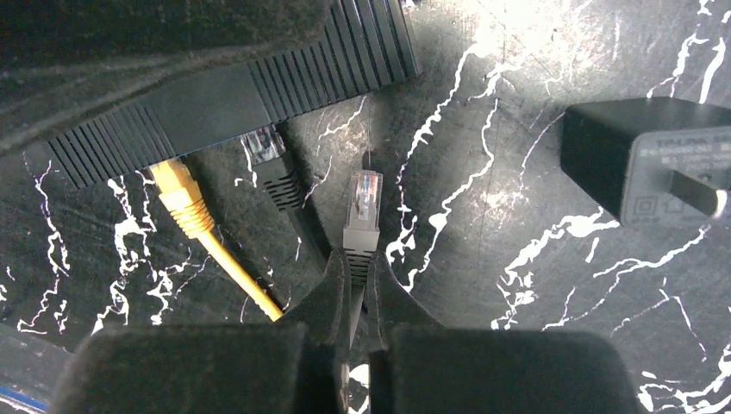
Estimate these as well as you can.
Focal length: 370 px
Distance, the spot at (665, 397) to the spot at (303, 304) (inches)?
Roughly 7.5 in
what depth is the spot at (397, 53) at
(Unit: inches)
Roughly 4.3 in
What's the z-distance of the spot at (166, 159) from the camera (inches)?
Roughly 5.3 in
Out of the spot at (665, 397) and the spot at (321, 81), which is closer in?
The spot at (321, 81)
